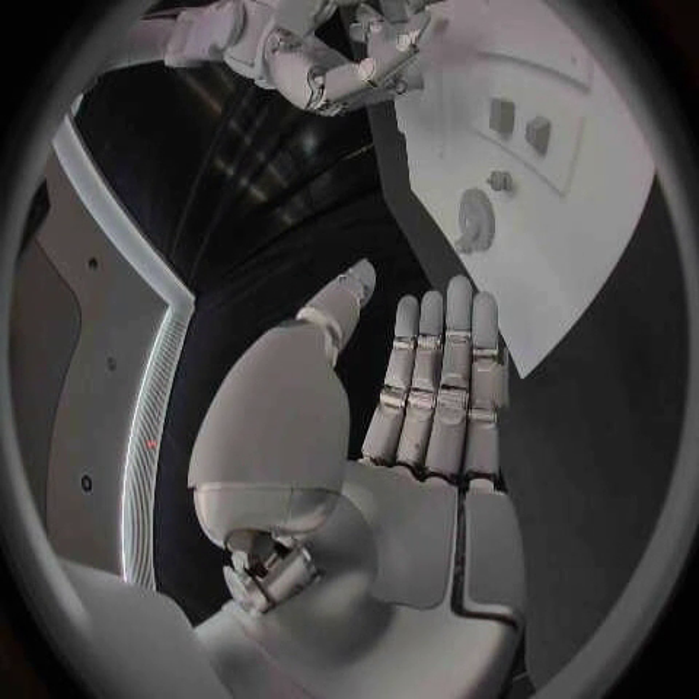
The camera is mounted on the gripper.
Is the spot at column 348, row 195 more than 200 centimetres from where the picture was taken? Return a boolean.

False

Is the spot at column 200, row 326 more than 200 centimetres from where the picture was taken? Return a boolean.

False

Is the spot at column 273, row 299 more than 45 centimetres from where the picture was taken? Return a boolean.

True

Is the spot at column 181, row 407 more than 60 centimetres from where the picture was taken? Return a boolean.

True

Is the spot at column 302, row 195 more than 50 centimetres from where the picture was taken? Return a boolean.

True

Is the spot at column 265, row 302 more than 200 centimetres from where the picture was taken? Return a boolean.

False

